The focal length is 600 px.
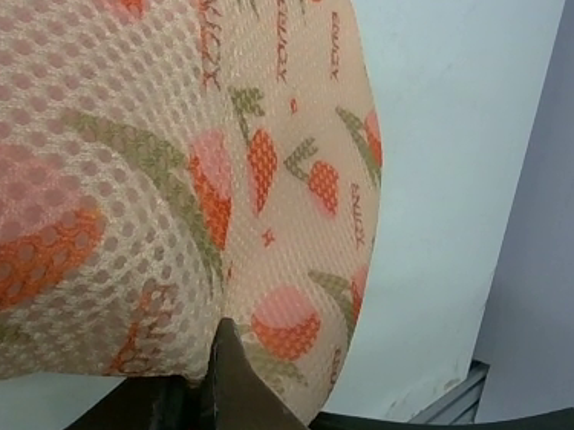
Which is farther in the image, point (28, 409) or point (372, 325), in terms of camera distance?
point (372, 325)

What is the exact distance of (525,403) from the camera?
69.0 centimetres

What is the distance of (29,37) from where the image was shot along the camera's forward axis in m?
0.082

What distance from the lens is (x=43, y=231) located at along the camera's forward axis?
3.10 inches

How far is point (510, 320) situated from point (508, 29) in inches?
13.31

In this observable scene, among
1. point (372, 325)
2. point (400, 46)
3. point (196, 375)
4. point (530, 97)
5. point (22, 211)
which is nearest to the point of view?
point (22, 211)

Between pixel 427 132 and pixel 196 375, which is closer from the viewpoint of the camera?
pixel 196 375

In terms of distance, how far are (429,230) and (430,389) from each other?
7.13 inches

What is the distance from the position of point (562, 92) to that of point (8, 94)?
2.194 ft

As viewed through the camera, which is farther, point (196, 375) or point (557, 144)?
point (557, 144)

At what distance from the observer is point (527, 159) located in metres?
0.670

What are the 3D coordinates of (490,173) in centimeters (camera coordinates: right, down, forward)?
(18.3, -3.7, 55.3)

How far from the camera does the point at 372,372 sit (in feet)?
1.424

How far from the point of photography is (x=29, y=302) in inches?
3.17

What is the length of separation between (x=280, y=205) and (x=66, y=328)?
0.273 ft

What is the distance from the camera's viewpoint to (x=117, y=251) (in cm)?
8.5

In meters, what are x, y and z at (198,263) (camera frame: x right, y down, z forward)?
(-0.015, 0.008, 0.100)

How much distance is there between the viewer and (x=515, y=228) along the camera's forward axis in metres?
0.681

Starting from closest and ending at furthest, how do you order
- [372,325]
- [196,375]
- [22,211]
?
[22,211] → [196,375] → [372,325]

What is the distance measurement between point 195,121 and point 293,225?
6.7 centimetres

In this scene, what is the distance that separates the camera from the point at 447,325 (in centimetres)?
55.3

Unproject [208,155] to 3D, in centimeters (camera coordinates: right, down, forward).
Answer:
(-1.4, -1.1, 10.7)

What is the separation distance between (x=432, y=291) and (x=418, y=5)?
0.232 m
